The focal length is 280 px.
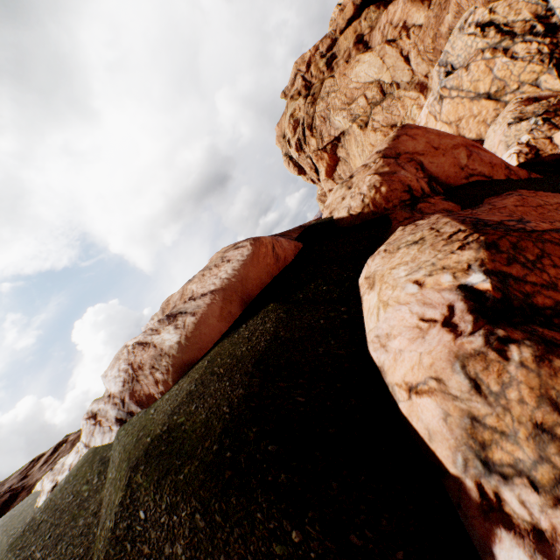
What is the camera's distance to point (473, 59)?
2038 centimetres

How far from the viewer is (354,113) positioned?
112 feet

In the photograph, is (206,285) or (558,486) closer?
(558,486)

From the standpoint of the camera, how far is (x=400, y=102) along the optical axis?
3066 cm

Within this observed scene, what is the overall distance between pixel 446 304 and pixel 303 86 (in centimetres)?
4748

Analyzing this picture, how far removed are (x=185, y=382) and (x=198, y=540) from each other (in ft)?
7.95

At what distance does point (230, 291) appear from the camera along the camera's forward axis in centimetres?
624

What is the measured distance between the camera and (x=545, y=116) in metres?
12.9

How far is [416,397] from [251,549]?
2.10 metres

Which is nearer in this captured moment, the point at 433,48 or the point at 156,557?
the point at 156,557

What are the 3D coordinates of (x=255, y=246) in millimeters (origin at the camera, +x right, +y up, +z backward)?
(-615, 830, -6902)

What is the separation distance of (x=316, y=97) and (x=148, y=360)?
141 ft

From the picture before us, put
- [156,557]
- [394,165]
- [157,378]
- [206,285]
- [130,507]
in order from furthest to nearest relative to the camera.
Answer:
[394,165] → [206,285] → [157,378] → [130,507] → [156,557]

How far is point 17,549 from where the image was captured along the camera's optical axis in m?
3.89

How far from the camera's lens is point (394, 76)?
31219 mm

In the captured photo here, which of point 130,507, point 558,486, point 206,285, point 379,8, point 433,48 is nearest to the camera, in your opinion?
point 558,486

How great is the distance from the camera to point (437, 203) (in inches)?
279

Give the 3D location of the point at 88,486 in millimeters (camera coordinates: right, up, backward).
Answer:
(-2915, -3155, -4270)

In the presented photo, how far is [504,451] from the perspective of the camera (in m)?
2.31

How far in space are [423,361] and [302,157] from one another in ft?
144

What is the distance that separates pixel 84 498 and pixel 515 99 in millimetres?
29097

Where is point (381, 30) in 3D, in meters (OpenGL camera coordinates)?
(11.88, 29.11, -32.62)

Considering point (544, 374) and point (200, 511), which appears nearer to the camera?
point (544, 374)
